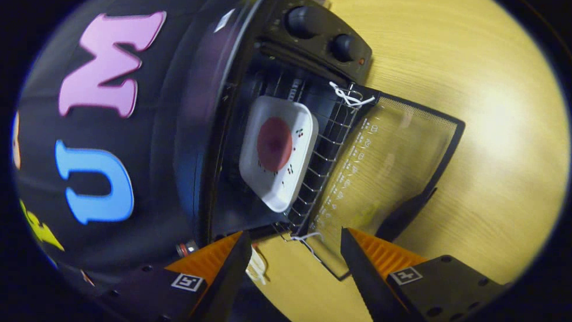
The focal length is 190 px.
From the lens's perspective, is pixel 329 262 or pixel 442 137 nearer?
pixel 442 137

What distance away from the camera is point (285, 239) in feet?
0.96

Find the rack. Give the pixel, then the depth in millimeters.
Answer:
(324, 166), 220 millimeters

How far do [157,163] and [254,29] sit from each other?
561 millimetres

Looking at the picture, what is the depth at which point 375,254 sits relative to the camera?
0.10 m

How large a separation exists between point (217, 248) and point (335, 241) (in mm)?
171

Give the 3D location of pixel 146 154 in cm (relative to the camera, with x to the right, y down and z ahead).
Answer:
(-43.1, -1.6, 46.1)

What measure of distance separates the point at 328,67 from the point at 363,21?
0.21 metres

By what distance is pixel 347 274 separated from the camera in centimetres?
20.6

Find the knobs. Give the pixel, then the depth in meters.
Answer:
(342, 47), 0.148 meters

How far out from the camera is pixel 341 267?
215mm

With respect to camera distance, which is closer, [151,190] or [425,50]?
[425,50]

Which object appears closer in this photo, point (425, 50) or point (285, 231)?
point (425, 50)

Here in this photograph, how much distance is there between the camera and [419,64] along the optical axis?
0.550ft

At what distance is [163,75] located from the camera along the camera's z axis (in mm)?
400

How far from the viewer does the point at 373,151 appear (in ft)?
0.70

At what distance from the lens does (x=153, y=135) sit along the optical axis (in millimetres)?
458

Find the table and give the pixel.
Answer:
(489, 84)

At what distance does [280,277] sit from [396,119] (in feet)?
1.17

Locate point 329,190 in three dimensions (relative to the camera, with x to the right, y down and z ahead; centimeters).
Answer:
(5.8, 4.7, 24.9)
